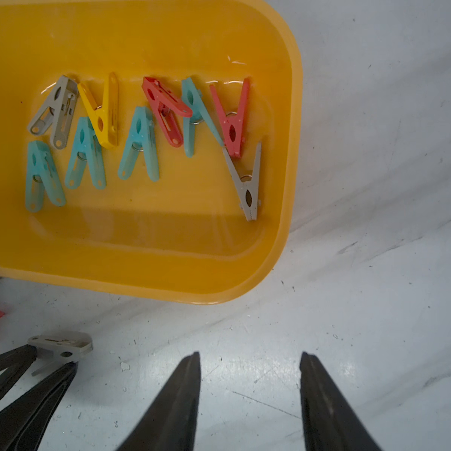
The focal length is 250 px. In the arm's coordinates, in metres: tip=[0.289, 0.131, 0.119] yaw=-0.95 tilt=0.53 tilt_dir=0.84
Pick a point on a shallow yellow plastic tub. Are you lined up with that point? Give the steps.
Shallow yellow plastic tub: at (162, 240)
Where the gripper would land: (269, 301)
Error right in the picture ≈ -0.087 m
Error up in the picture ≈ 0.044 m
Picture right, in the arm's axes = (cos(yaw), sin(yaw)) = (cos(-0.95), sin(-0.95)) = (0.582, -0.813)
Picture up, in the arm's axes = (-sin(yaw), cos(yaw)) = (0.813, 0.582)
Move = error right · picture right + error up · picture up = -0.087 · (0.582, -0.813) + 0.044 · (0.813, 0.582) = (-0.015, 0.096) m
New position = tip + move = (0.289, 0.131) + (-0.015, 0.096) = (0.274, 0.227) m
Length of the move = √((-0.015)² + 0.096²) = 0.097 m
Lined up (within 0.02 m)? 0.097 ≥ 0.02, so no
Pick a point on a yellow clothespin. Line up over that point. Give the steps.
Yellow clothespin: at (102, 115)
Where the gripper would land: (269, 301)
Error right in the picture ≈ -0.128 m
Error up in the picture ≈ 0.134 m
Picture right, in the arm's axes = (cos(yaw), sin(yaw)) = (cos(-0.95), sin(-0.95)) = (0.582, -0.813)
Picture up, in the arm's axes = (-sin(yaw), cos(yaw)) = (0.813, 0.582)
Move = error right · picture right + error up · picture up = -0.128 · (0.582, -0.813) + 0.134 · (0.813, 0.582) = (0.034, 0.182) m
New position = tip + move = (0.289, 0.131) + (0.034, 0.182) = (0.323, 0.313) m
Length of the move = √(0.034² + 0.182²) = 0.185 m
Lined up before moving (within 0.02 m)? 0.185 ≥ 0.02, so no
